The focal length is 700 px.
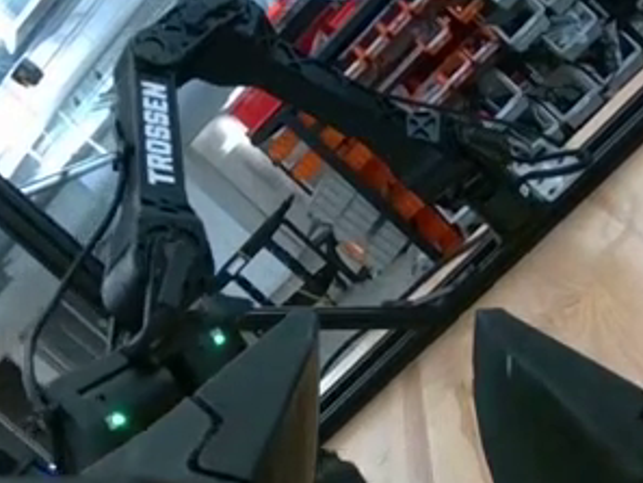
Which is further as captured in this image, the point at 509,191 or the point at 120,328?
the point at 509,191

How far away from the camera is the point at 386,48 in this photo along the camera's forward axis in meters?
2.244

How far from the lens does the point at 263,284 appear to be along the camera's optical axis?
4.538 metres

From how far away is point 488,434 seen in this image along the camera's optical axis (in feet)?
0.312

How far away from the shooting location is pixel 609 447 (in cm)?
6.3

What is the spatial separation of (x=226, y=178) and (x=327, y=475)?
421.0cm

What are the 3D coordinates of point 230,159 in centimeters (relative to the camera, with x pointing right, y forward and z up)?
(-58.3, 446.8, 52.9)

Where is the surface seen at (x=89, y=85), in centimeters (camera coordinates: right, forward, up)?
(-153.3, 458.0, 103.2)

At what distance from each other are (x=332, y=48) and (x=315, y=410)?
2.330 m

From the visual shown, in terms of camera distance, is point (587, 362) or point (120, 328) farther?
point (120, 328)

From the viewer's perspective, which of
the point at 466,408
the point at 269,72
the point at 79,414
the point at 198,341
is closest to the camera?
the point at 79,414

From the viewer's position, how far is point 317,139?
9.203ft

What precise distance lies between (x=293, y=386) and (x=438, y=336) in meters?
0.667

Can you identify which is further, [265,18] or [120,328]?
[265,18]

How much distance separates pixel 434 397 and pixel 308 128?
7.455 ft

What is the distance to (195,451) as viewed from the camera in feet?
0.208

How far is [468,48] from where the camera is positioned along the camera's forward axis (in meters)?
2.178

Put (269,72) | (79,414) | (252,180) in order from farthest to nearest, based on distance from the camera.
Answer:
(252,180) > (269,72) > (79,414)

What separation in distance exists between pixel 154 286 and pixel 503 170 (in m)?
0.390

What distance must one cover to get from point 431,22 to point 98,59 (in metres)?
3.033

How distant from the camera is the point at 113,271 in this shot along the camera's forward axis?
47.5 cm

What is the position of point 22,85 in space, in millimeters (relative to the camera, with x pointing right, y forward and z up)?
(-1940, 4488, 1013)

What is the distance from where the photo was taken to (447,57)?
2220 mm
